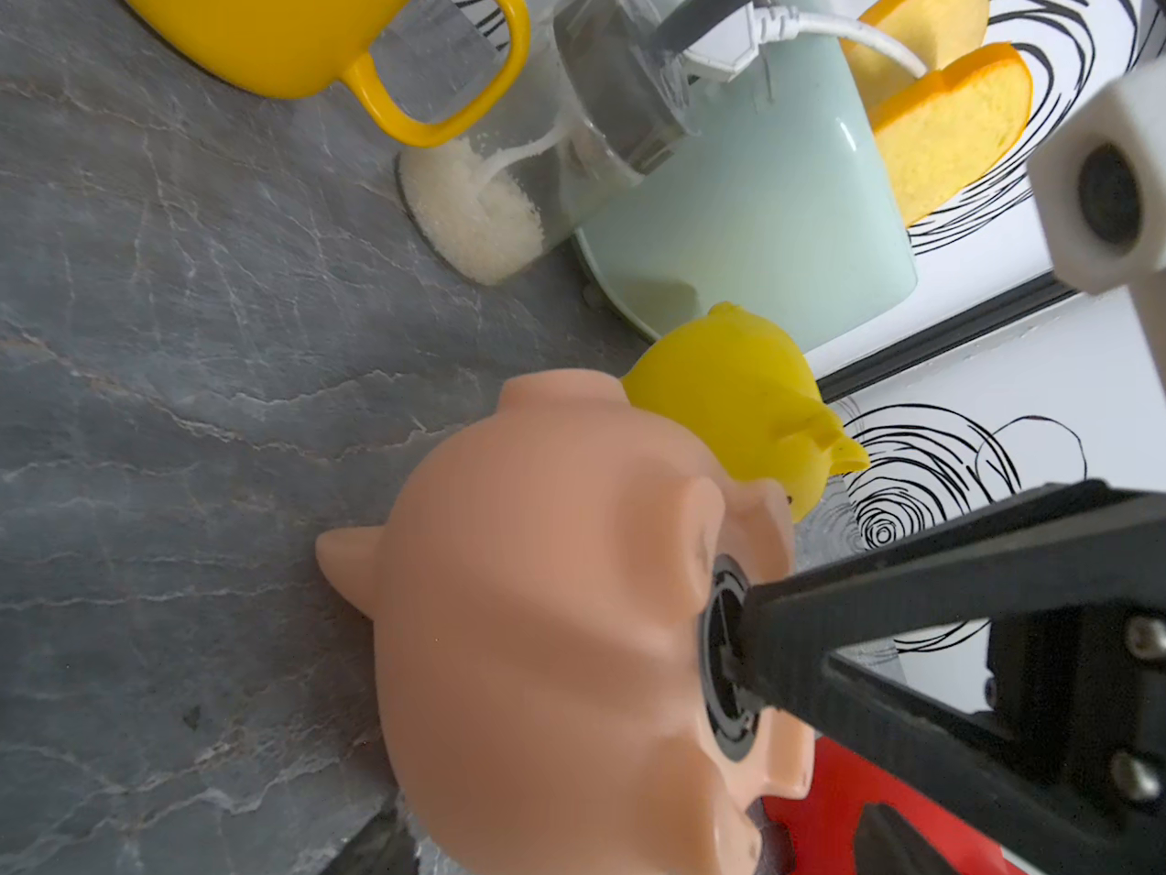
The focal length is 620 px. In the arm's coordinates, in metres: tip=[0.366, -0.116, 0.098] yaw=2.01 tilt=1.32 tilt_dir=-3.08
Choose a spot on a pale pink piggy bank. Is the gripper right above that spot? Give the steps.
Pale pink piggy bank: at (530, 577)
Going straight down, the gripper lands at: (287, 872)
Gap right in the image ≈ -0.012 m, ignoring height (the point only appears right of the landing spot because of the viewpoint)
Gap up in the image ≈ 0.040 m
Image right, in the arm's axes = (cos(yaw), sin(yaw)) = (cos(2.01), sin(2.01)) = (-0.425, 0.905)
Image up, in the arm's axes = (-sin(yaw), cos(yaw)) = (-0.905, -0.425)
Move = gap right × image right + gap up × image up = -0.012 × (-0.425, 0.905) + 0.040 × (-0.905, -0.425) = (-0.031, -0.028) m
Goal = tip + move = (0.366, -0.116) + (-0.031, -0.028) = (0.335, -0.144) m
Length of the move = √((-0.031)² + (-0.028)²) = 0.042 m
Lined up (within 0.02 m)? 0.042 ≥ 0.02, so no
